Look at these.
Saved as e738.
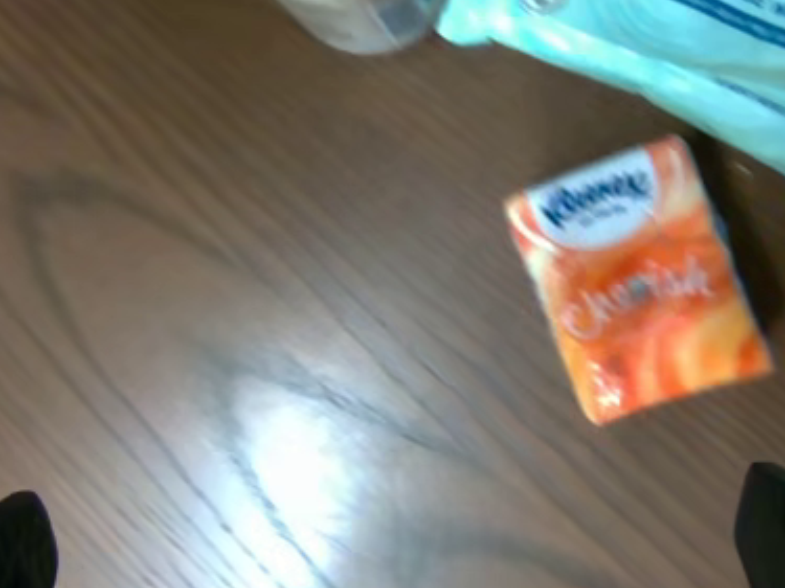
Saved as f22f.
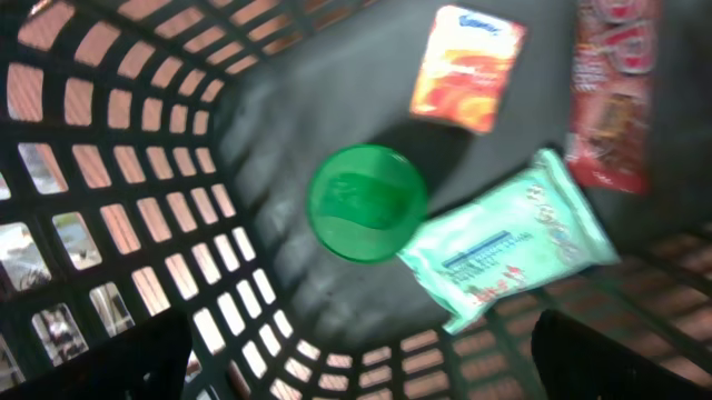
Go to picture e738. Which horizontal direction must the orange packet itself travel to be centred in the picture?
Left

